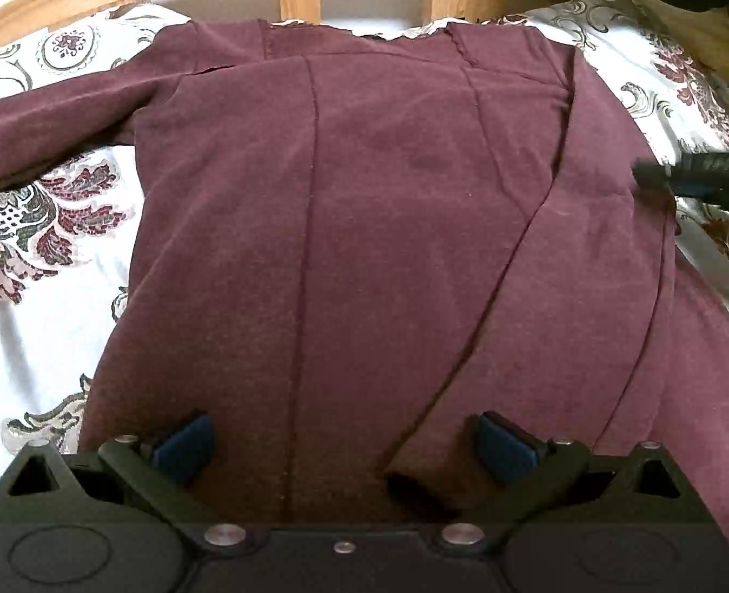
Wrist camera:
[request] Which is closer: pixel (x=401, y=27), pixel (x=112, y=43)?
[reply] Pixel (x=112, y=43)
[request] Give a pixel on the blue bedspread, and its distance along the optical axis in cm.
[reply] Blue bedspread not visible
